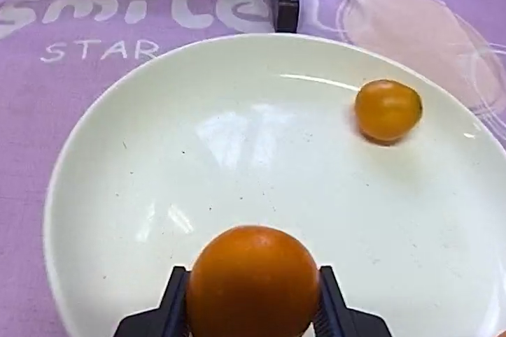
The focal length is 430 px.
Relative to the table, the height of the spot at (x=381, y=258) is 0.000 m.
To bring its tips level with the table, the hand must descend 0.066 m.
